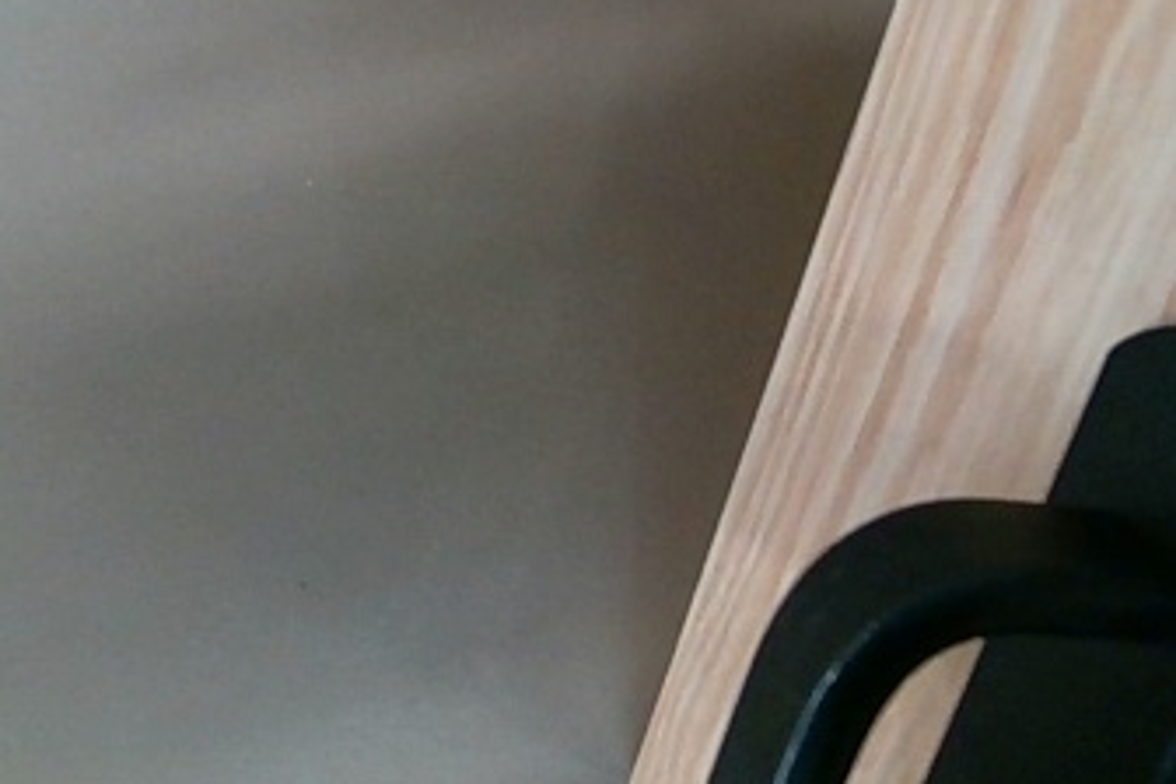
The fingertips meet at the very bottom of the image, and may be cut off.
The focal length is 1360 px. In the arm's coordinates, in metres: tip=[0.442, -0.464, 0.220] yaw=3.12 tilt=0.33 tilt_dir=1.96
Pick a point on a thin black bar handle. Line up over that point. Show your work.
Thin black bar handle: at (859, 684)
Going straight down, the gripper lands at: (278, 149)
Offset right in the picture ≈ 0.047 m
Offset up in the picture ≈ 0.031 m (as if seen from straight overhead; perspective puts the point's pixel below the landing spot)
Picture right, in the arm's axes = (cos(yaw), sin(yaw)) = (cos(3.12), sin(3.12)) = (-1.000, 0.022)
Picture up, in the arm's axes = (-sin(yaw), cos(yaw)) = (-0.022, -1.000)
Move = offset right × picture right + offset up × picture up = 0.047 × (-1.000, 0.022) + 0.031 × (-0.022, -1.000) = (-0.048, -0.030) m
New position = tip + move = (0.442, -0.464) + (-0.048, -0.030) = (0.394, -0.494) m
Length of the move = √((-0.048)² + (-0.030)²) = 0.057 m
Lined up before moving (within 0.02 m)? 0.057 ≥ 0.02, so no
